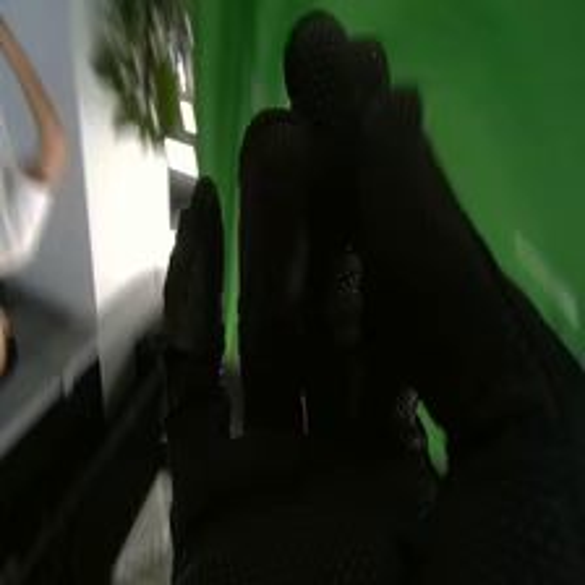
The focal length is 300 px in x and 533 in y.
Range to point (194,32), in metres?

1.130 metres

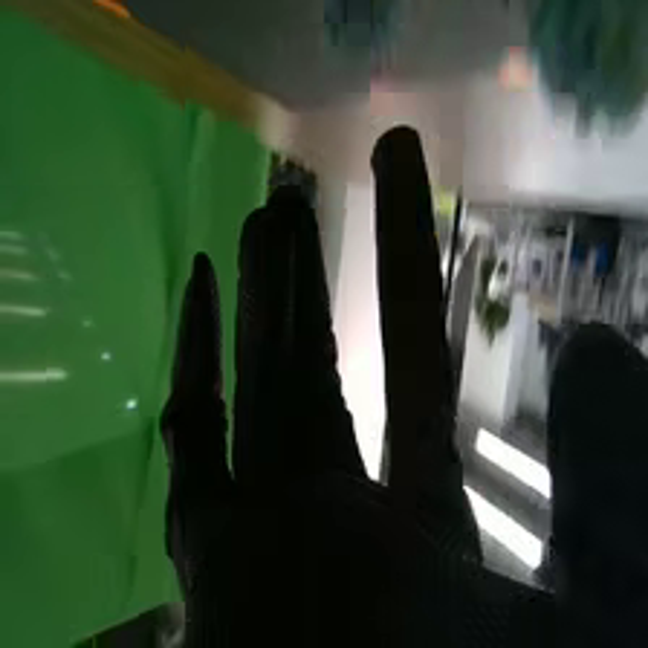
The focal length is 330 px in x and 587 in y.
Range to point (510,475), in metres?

2.808 metres

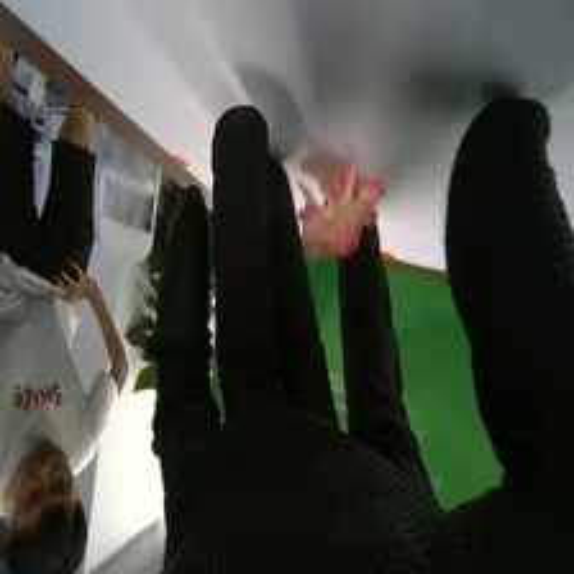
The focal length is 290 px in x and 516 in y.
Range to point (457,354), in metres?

1.036 metres

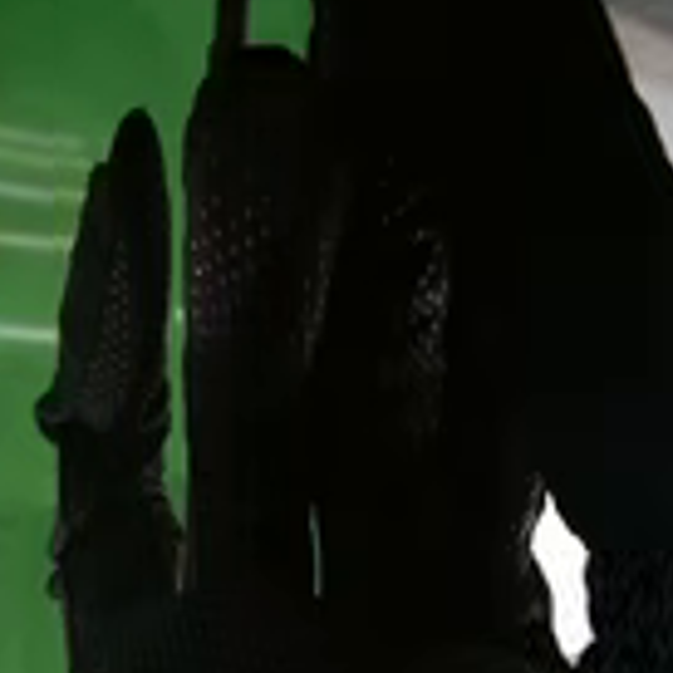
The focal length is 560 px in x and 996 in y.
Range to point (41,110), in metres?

1.068 metres

